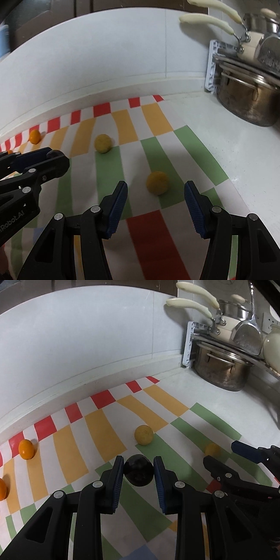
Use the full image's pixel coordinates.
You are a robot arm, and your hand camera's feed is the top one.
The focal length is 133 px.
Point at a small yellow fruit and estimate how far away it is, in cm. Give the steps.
Location: (157, 182)
Endpoints: (145, 183), (169, 183)
Apparent span = 169 − 145 = 24 px
True span ≈ 2.6 cm
Depth = focal length × true span / apparent span = 133 × 2.6 / 24 = 14.4 cm
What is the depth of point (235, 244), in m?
0.093
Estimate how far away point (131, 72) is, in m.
0.283
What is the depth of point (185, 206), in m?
0.136
